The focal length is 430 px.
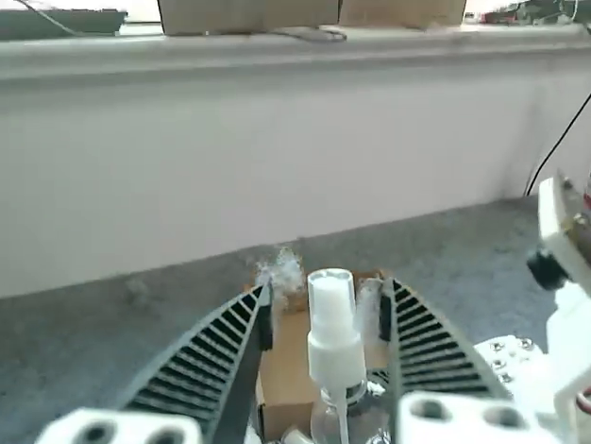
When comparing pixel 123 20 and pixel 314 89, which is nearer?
pixel 123 20

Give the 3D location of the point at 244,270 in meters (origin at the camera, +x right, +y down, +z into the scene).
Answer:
(-0.064, 0.060, 0.529)

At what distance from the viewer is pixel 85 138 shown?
0.46 metres

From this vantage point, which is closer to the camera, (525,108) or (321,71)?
(321,71)

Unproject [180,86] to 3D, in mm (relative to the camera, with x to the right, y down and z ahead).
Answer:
(-125, -148, 467)

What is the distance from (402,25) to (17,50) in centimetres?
40.1

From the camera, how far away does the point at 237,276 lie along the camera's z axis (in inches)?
20.46

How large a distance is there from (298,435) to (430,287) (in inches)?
9.67

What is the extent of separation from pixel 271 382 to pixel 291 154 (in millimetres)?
287

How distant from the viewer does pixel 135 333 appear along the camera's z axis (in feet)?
1.44

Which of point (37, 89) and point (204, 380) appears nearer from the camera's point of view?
point (204, 380)

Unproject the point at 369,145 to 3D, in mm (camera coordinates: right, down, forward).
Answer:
(101, -105, 583)

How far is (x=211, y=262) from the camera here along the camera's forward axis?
1.796 ft

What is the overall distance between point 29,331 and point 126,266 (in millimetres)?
123

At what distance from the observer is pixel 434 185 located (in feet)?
2.13

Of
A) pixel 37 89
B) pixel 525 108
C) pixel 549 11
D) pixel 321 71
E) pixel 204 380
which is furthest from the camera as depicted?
pixel 525 108

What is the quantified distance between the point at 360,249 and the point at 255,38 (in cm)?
28.7

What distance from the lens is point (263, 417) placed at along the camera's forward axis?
318mm

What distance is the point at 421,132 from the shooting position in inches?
23.68

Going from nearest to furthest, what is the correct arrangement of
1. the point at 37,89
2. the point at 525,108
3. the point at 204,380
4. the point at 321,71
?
the point at 204,380 → the point at 37,89 → the point at 321,71 → the point at 525,108

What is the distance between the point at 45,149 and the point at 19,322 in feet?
0.61

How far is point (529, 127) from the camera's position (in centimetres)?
67.0

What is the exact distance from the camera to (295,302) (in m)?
0.46
